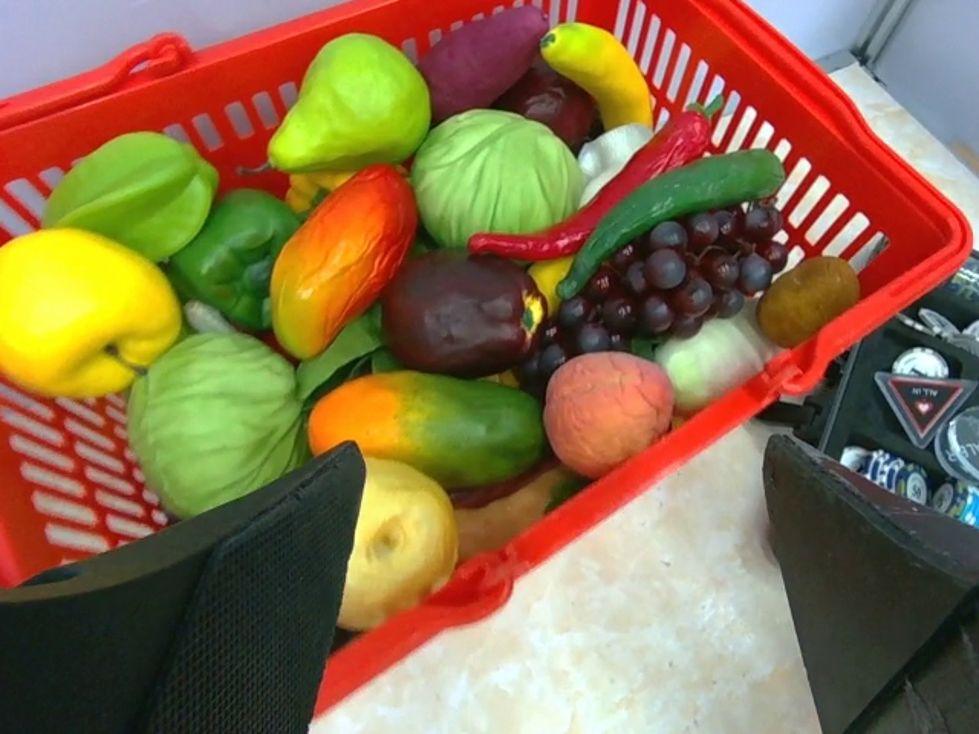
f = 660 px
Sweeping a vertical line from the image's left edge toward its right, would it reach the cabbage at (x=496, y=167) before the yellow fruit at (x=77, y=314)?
no

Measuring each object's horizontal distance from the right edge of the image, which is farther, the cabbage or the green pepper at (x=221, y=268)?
the green pepper

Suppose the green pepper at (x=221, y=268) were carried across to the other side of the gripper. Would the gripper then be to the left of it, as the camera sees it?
yes

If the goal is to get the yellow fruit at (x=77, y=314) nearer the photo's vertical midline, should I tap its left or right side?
left

